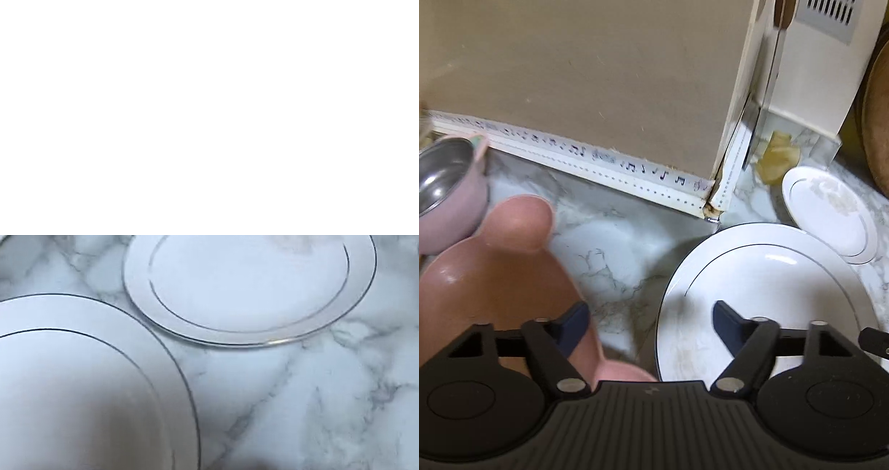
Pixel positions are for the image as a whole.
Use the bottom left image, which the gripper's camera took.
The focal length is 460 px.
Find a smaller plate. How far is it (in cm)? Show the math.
Location: (249, 276)
Edges: (123, 264), (376, 264)
Span in the image = 376 - 123 = 253 px
True span ~ 15.6 cm
Distance = focal length * true span / span in the image = 460 * 15.6 / 253 = 28.4 cm
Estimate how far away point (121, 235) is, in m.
0.327
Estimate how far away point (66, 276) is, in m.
0.308
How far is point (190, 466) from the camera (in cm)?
17.6
